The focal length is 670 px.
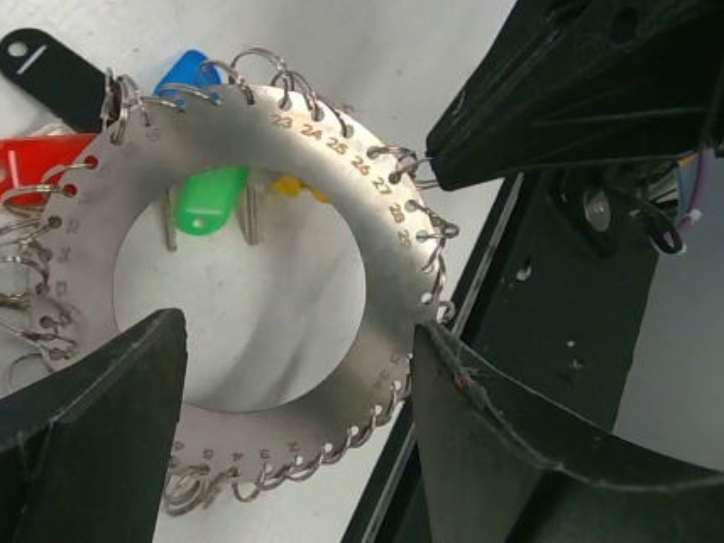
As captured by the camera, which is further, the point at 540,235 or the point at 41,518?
the point at 540,235

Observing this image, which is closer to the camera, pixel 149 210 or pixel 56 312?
pixel 56 312

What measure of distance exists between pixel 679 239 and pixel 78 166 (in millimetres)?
424

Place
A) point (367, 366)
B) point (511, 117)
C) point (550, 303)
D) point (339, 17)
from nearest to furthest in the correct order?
point (511, 117) < point (367, 366) < point (339, 17) < point (550, 303)

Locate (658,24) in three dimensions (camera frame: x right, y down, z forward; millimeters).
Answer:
(65, -54, 149)

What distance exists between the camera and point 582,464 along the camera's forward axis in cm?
7.1

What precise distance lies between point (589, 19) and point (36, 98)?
181 millimetres

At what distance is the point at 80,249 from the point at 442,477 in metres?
0.156

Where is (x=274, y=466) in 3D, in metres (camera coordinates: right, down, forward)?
(-0.032, 0.071, 0.245)

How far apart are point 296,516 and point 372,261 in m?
0.113

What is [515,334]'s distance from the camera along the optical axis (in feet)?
1.257

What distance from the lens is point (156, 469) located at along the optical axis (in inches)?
4.90

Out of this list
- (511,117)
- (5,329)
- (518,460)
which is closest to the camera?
(518,460)

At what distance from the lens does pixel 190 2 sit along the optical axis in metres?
0.272

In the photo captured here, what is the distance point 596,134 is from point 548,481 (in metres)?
0.154

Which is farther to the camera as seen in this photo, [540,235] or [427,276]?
[540,235]

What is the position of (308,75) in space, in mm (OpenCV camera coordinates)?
(-25, -92, 309)

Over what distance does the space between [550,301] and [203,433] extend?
24.5cm

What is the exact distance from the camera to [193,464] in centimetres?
23.5

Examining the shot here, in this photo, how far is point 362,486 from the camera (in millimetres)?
300

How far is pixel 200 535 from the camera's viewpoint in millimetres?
247

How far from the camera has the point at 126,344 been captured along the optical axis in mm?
118

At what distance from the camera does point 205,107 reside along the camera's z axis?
8.52 inches
